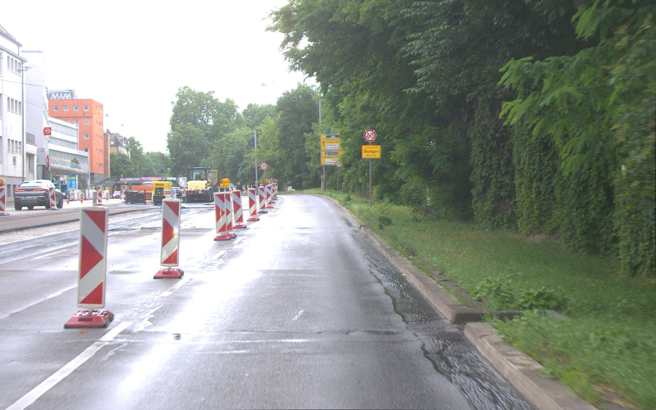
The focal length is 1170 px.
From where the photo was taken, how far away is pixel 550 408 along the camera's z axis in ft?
25.0

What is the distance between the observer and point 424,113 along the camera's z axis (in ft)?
120

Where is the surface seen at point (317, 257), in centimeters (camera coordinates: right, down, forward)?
(-16, 112, 2326)

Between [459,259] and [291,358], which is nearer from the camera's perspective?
[291,358]

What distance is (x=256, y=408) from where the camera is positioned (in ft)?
26.5

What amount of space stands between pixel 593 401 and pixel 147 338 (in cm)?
627

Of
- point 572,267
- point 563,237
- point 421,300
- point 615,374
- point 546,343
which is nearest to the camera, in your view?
point 615,374

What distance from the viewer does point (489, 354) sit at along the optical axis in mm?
10463

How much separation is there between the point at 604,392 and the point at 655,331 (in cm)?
322

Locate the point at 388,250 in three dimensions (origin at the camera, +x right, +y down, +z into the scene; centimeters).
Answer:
(136, 108, 2560)

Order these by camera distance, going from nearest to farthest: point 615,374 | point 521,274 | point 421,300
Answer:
1. point 615,374
2. point 421,300
3. point 521,274

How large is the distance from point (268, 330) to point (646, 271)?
7881mm

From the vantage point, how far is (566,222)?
1019 inches

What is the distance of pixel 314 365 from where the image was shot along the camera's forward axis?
9.95 meters

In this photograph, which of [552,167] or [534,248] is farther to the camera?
[552,167]

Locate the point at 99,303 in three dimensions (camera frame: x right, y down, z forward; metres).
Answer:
(-2.43, 1.10, 12.57)

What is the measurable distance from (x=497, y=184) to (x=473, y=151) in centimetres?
302

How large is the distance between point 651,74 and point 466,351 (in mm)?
3371

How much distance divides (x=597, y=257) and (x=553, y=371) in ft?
44.0

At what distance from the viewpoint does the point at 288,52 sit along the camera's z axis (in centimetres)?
3459

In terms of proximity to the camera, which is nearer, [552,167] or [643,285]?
[643,285]

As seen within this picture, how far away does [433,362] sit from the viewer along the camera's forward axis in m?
10.0

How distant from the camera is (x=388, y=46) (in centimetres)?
3667
